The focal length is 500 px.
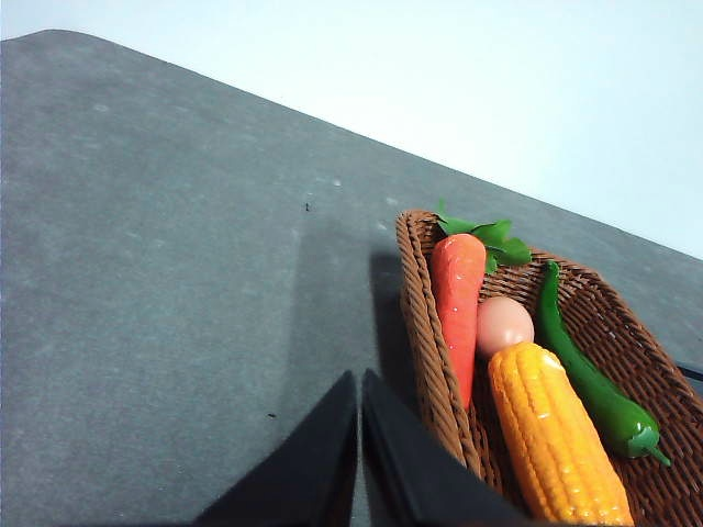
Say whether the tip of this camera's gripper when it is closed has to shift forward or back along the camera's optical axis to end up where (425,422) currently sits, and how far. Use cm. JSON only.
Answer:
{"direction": "forward", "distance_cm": 13.3}

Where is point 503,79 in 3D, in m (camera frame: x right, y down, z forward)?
(0.200, -0.257, 0.697)

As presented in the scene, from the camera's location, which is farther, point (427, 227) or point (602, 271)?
point (602, 271)

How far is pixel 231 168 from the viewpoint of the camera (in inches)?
19.23

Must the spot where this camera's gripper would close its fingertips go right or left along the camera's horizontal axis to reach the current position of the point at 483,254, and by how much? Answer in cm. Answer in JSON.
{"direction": "right", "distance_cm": 9.2}

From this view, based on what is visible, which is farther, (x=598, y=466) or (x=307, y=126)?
(x=307, y=126)

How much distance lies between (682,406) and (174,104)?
556mm

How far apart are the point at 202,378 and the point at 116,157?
0.251 metres

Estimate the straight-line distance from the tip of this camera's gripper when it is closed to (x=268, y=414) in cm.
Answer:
16.1

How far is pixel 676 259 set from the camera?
31.36 inches

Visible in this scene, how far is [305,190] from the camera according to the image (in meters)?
0.510

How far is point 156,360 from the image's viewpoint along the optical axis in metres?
0.268

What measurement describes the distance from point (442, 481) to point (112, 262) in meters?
0.297

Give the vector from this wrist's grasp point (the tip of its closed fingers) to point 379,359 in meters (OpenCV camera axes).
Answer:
(0.012, 0.035, 0.213)

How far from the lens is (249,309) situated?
1.083 feet

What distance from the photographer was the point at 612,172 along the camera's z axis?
2.534 feet

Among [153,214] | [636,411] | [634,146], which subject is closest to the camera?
[636,411]

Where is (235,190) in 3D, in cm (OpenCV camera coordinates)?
(-11.3, -6.7, 45.5)

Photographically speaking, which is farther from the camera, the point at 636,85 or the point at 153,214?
the point at 636,85

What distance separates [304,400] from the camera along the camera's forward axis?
0.934ft

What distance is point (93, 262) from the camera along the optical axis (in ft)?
1.022

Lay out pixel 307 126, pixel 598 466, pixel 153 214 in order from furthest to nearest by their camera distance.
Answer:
pixel 307 126 > pixel 153 214 > pixel 598 466

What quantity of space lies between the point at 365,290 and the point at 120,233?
0.599ft

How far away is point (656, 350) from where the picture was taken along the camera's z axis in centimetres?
35.4

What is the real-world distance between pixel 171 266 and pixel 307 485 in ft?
0.948

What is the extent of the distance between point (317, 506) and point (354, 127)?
0.699 metres

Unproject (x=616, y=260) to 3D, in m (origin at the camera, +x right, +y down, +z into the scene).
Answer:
(0.351, -0.005, 0.686)
